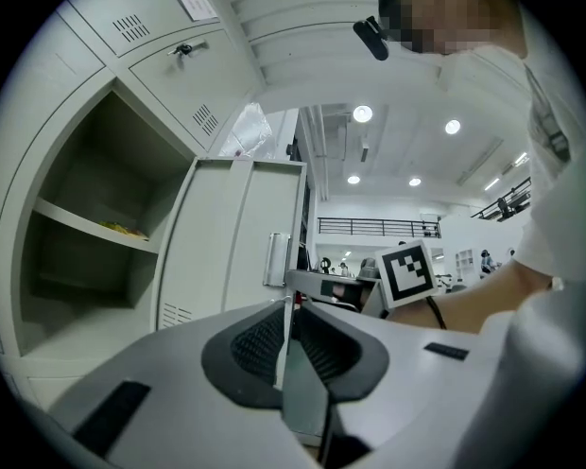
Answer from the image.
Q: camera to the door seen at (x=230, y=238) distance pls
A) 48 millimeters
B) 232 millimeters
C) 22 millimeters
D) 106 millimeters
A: B
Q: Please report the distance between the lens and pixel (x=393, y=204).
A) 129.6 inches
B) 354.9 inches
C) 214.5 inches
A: C
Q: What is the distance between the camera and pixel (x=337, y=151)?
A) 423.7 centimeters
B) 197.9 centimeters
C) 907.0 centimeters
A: A
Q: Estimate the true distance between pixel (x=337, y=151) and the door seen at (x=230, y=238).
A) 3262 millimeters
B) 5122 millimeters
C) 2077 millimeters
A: B
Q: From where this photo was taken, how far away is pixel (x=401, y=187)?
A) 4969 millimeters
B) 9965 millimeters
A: A
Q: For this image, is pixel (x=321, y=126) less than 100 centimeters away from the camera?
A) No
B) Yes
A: A
